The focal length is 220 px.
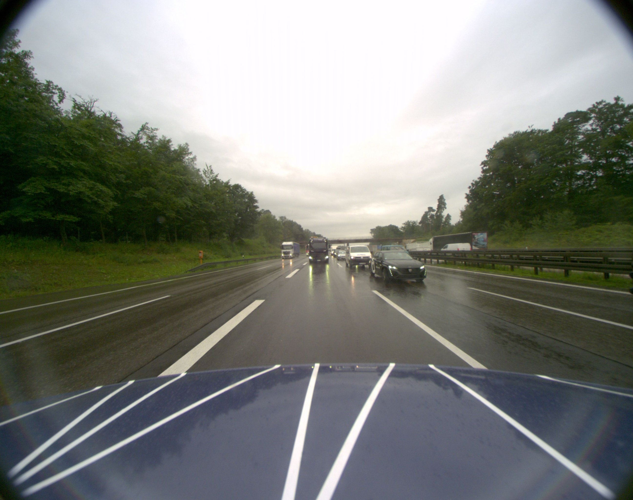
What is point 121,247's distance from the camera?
19.3 m

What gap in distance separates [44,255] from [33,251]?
94.5 inches

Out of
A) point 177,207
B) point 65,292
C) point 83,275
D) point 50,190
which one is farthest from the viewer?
point 177,207

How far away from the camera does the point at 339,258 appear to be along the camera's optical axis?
34576 mm

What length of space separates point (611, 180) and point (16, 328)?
75229mm

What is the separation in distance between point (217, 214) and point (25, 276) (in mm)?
26389

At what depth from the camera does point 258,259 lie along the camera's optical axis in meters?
41.4

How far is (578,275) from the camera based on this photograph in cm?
988

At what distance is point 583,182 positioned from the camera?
4167 cm

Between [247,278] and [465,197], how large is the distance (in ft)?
226

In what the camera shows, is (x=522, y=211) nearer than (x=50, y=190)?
No

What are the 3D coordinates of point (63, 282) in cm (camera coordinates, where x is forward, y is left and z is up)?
(1166, 1334, -158)

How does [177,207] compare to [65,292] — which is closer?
[65,292]

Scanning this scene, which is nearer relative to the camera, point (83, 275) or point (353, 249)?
point (83, 275)

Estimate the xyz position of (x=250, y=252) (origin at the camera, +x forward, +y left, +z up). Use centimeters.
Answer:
(4500, 1357, 8)

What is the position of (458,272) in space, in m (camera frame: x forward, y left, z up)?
(14.26, -9.06, -1.28)

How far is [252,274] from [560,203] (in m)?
69.7

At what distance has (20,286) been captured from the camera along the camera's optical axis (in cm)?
1022

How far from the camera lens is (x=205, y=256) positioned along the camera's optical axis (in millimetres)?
28287

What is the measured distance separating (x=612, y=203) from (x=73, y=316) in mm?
62695

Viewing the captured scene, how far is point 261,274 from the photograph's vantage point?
54.3 ft

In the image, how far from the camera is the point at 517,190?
47.3 m

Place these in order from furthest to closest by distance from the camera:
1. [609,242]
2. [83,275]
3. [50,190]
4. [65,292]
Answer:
[50,190], [83,275], [65,292], [609,242]
